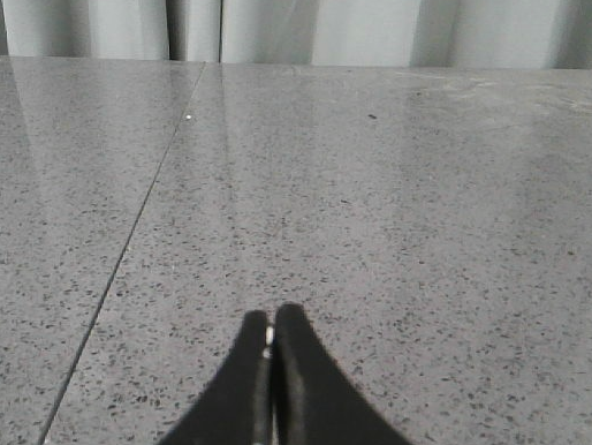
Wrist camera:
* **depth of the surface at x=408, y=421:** 0.207 m
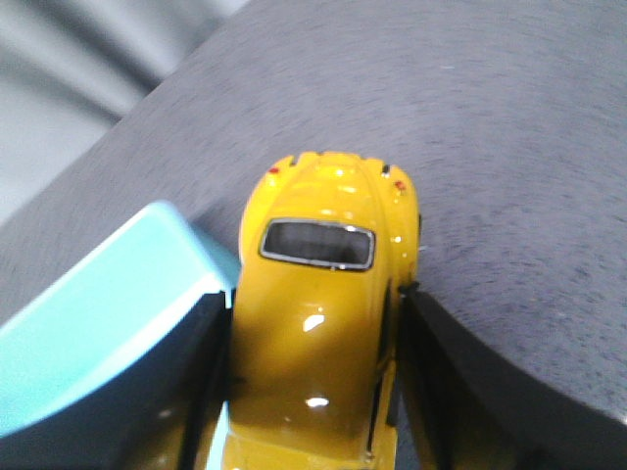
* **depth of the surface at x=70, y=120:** 0.426 m
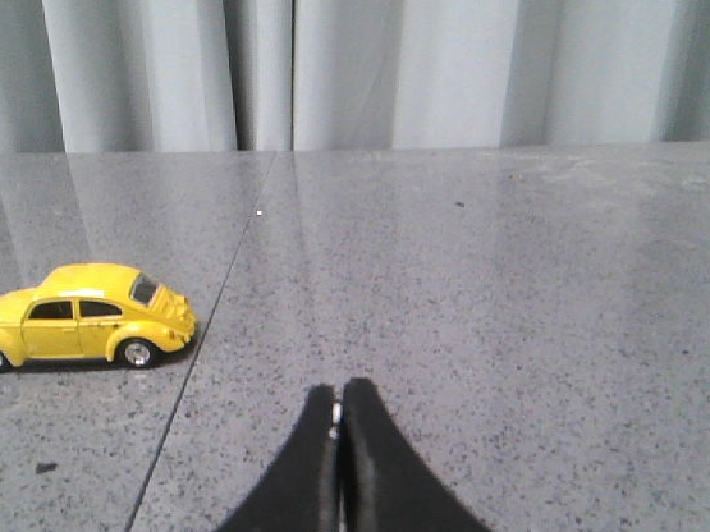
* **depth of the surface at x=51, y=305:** 0.289 m
